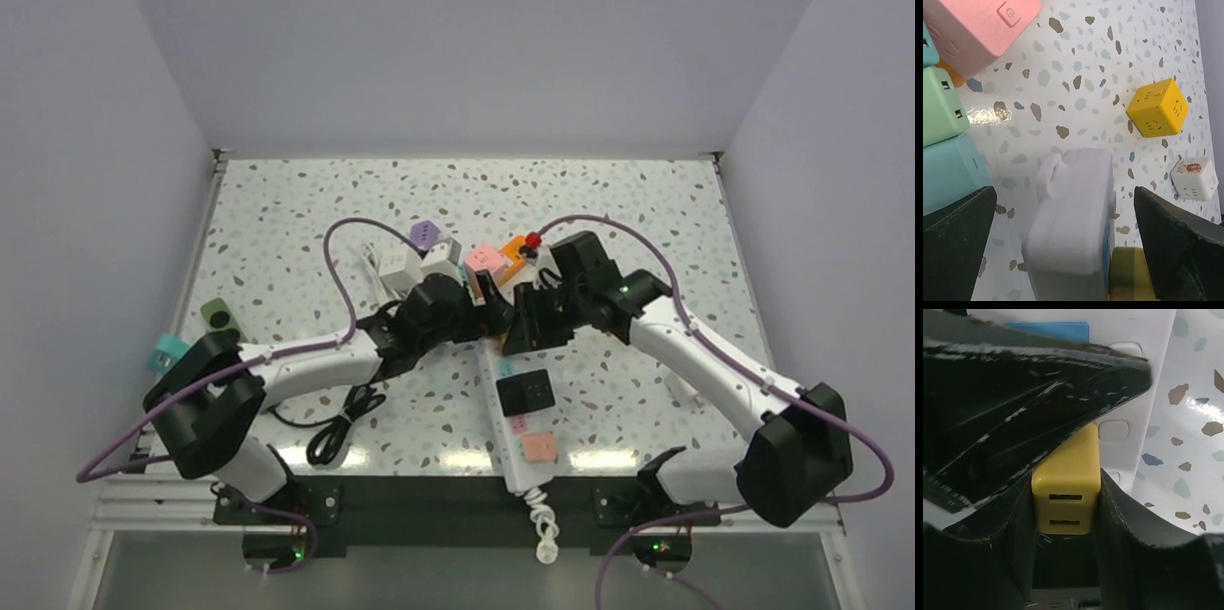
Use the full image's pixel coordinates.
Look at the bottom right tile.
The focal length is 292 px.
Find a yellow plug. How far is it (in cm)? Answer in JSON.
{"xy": [1064, 477], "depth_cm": 11.1}
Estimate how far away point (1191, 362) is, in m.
0.23
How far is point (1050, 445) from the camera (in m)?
0.10
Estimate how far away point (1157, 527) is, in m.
0.07
